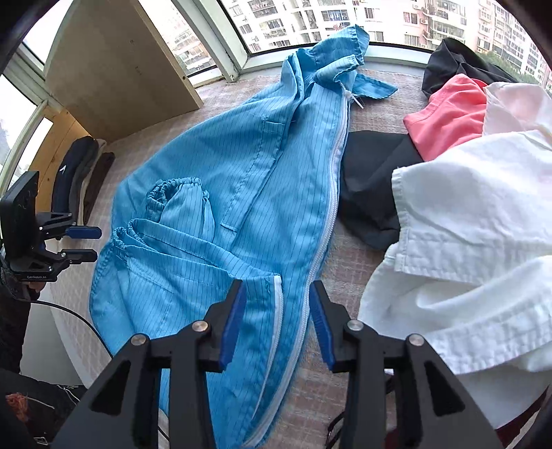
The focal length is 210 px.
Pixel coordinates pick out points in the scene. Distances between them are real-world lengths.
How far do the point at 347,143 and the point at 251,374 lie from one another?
0.214 meters

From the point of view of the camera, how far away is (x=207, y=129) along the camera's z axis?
0.220 metres

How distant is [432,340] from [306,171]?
0.155m

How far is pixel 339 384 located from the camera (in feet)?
0.430

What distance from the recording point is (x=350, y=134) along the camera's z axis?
18.3 cm

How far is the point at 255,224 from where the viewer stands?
0.623 feet

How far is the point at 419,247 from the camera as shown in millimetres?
93

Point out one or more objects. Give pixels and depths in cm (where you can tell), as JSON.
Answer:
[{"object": "white zipper", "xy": [331, 193], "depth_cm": 15.8}, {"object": "wooden board", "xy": [113, 69]}]

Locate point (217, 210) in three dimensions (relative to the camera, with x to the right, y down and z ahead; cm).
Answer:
(-5.8, -1.9, 20.7)

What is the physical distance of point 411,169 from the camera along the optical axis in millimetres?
92

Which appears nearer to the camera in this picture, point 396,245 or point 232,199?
point 396,245

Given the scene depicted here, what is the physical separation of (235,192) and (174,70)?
0.259m

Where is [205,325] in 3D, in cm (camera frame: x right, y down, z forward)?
(-2.7, 3.7, 7.4)

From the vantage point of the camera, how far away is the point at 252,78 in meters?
0.310

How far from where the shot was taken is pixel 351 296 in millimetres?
151

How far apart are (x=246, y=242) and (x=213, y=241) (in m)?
0.034

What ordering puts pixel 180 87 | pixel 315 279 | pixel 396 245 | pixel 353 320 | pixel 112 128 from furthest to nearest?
pixel 112 128 > pixel 180 87 > pixel 315 279 > pixel 396 245 > pixel 353 320

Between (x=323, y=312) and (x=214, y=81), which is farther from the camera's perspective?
(x=214, y=81)
